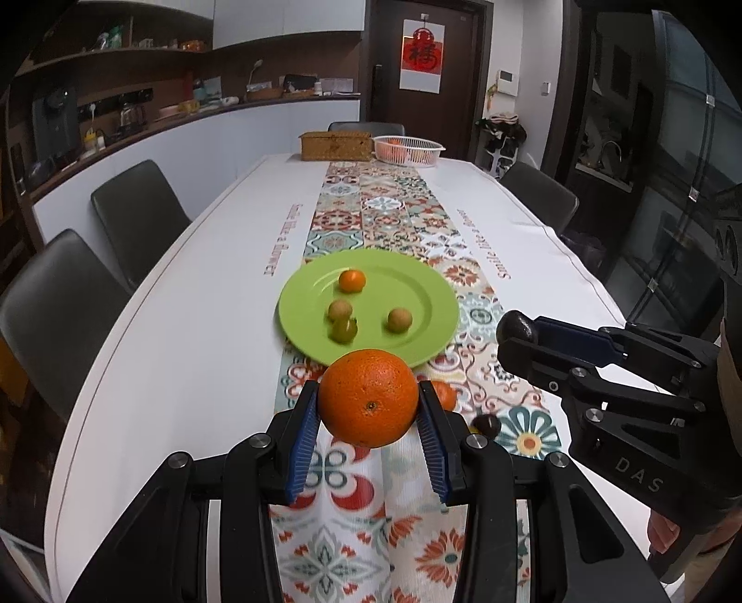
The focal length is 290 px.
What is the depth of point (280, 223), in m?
0.532
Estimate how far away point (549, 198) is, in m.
0.638
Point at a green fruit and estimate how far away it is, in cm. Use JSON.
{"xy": [343, 331], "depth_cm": 30.2}
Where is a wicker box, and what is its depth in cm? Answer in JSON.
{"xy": [341, 145], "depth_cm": 87.5}
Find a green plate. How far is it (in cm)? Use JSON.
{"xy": [398, 281], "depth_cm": 39.5}
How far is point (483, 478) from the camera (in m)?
0.062
